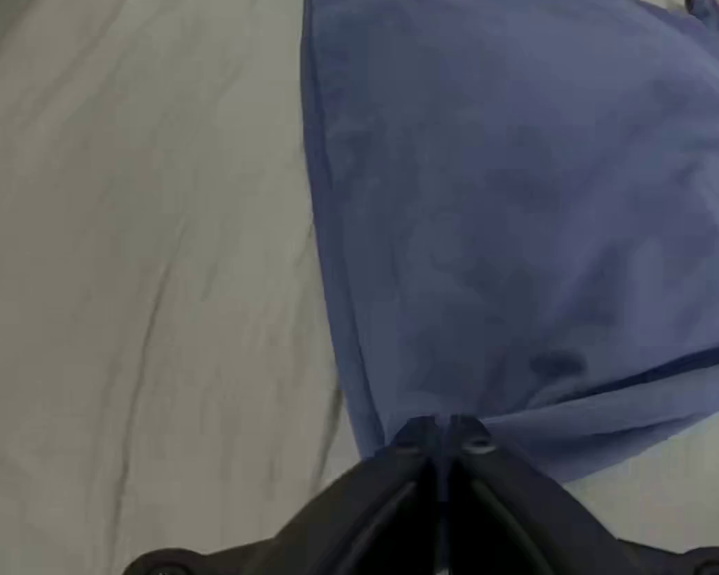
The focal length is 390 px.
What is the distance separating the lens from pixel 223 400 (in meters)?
0.15

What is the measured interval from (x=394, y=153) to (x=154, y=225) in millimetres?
118

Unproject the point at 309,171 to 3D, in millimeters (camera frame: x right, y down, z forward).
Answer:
(-24, -53, 180)

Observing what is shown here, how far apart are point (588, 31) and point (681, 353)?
10.02 inches

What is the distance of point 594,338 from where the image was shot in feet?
0.53

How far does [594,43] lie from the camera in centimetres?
22.5

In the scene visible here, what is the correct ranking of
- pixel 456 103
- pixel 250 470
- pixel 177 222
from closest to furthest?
pixel 250 470 → pixel 177 222 → pixel 456 103

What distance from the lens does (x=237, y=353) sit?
0.507ft

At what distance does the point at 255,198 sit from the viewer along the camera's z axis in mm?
174

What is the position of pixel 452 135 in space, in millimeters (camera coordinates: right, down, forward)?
(46, -78, 187)

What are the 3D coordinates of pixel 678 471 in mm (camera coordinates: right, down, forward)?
(159, 102, 144)

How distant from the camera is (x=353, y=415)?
0.494 ft

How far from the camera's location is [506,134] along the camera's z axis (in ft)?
0.62

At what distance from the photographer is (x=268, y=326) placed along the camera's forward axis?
15.9 cm

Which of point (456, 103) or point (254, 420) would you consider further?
point (456, 103)

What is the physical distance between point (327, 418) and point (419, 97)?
166mm

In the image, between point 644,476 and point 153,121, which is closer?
point 644,476

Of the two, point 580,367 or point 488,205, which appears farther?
point 488,205

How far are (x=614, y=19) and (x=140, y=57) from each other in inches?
14.97

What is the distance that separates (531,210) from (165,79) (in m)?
0.22

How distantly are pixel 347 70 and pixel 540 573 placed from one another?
22.6 centimetres

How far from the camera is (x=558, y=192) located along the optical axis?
0.18 meters

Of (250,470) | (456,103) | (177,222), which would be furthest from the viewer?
(456,103)
